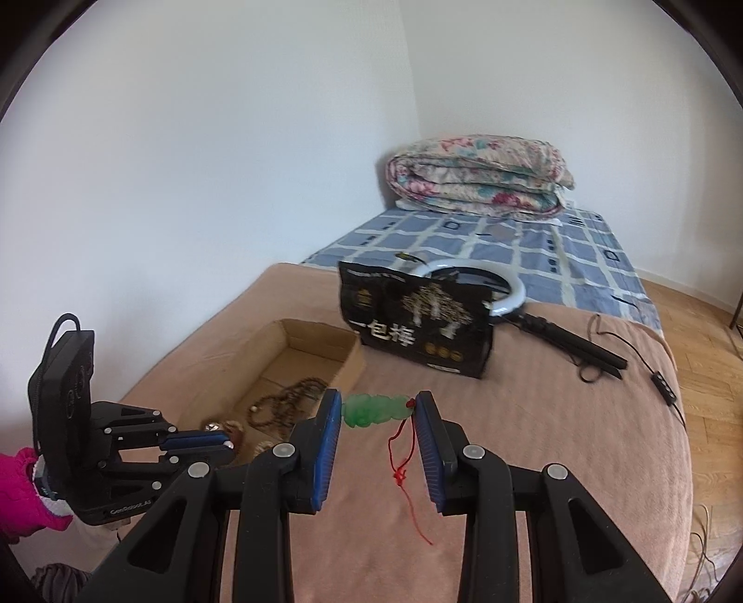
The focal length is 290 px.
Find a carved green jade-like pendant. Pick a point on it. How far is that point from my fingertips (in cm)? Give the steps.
Where the fingertips would meet: at (375, 400), depth: about 12.9 cm
Carved green jade-like pendant: at (374, 409), depth: about 12.7 cm
Ahead = object depth - fingertip depth = 12.7 - 12.9 = -0.2 cm
Right of the fingertips: about 0.0 cm
Down from the fingertips: about 0.4 cm
Total distance = sqrt(ahead^2 + right^2 + down^2) = sqrt((-0.2)^2 + 0.0^2 + 0.4^2) = 0.4 cm
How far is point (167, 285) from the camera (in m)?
0.509
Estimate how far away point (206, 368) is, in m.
0.472
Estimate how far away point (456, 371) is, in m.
0.393
